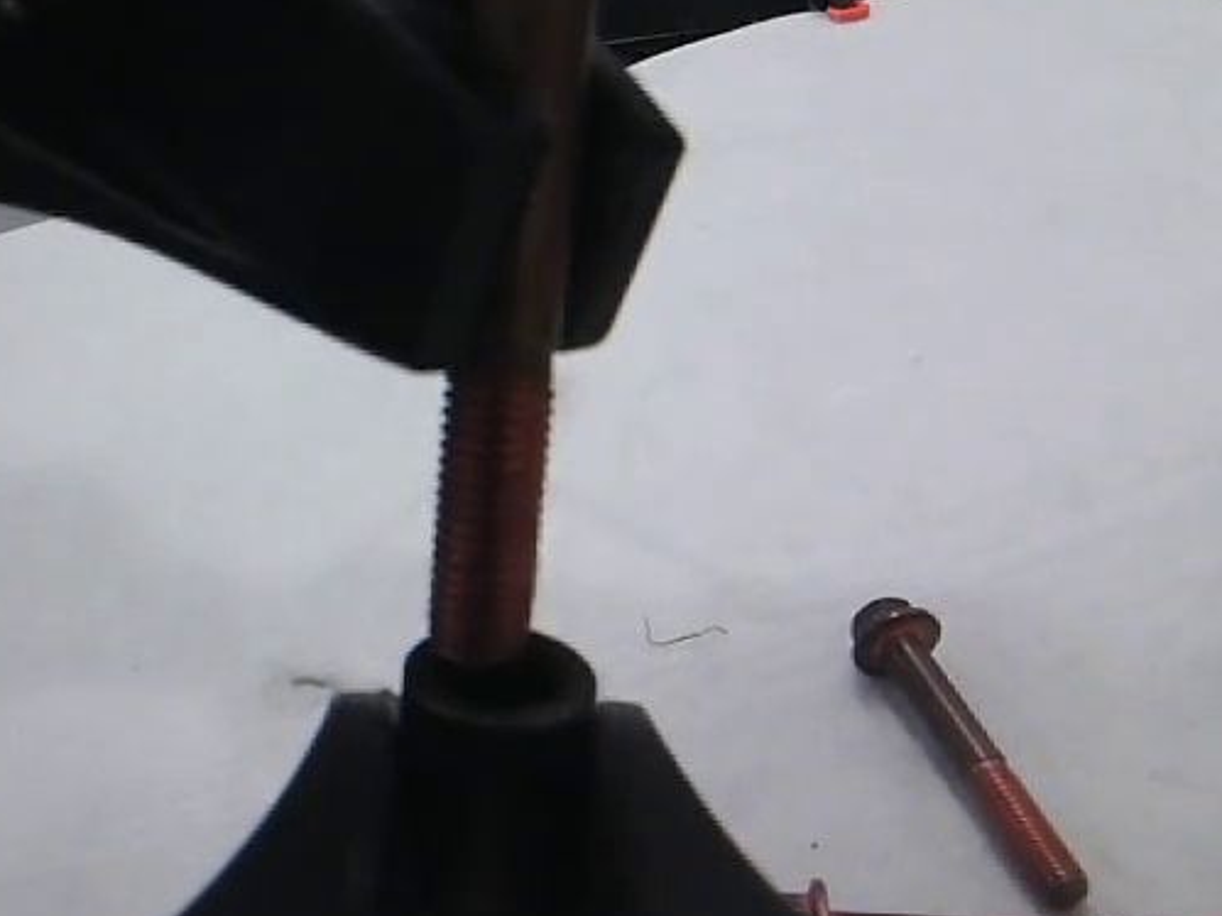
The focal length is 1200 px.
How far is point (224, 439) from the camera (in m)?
0.414
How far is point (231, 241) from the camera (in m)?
0.092
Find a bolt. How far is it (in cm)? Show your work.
Location: (895, 630)
Edges: (870, 602), (1071, 904)
Apparent size = sqrt((1071 - 870)^2 + (904 - 602)^2) = 363 px
Actual size: about 7.4 cm
Depth = focal length * actual size / apparent size = 1200 * 7.4 / 363 = 24.5 cm
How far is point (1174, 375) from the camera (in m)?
0.338
